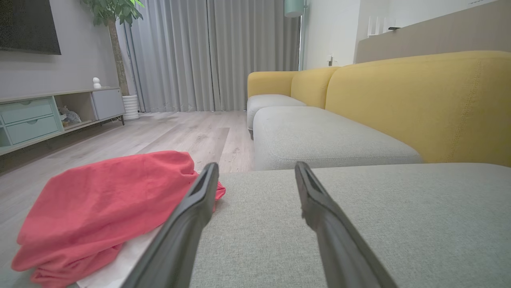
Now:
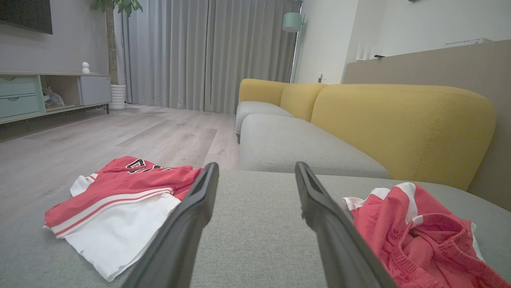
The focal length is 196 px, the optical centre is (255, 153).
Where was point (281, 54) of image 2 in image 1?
[286, 42]
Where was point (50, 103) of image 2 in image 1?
[67, 121]
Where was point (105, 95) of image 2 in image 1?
[117, 107]
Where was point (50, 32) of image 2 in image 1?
[58, 52]
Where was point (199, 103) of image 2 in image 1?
[209, 104]
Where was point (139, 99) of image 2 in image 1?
[151, 107]
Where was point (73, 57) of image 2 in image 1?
[83, 74]
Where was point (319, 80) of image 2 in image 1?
[329, 63]
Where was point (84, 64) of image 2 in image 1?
[94, 79]
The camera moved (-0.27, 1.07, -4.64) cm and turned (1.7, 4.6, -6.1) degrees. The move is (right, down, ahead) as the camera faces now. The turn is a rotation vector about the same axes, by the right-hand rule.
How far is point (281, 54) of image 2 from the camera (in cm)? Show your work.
Same point in image 1: (286, 42)
Lens distortion: small
Corrected for the turn = (286, 42) rotated by (-1.7, -4.6, 6.1) degrees = (281, 54)
Parallax in x = 281 - 281 = 0 px, too small to triangulate
Depth by eye: about 347.6 cm
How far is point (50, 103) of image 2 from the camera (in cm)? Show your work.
Same point in image 1: (67, 121)
Lens distortion: too large to triangulate
Depth by eye: about 179.2 cm
